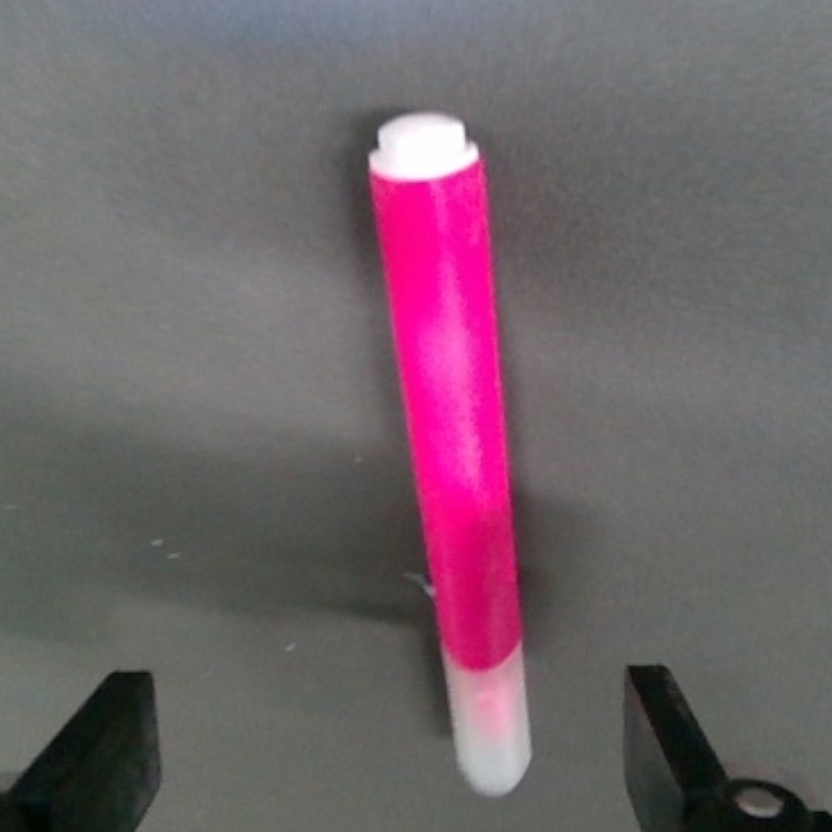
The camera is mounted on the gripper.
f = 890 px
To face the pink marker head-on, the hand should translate 11 millimeters right and 58 millimeters up.
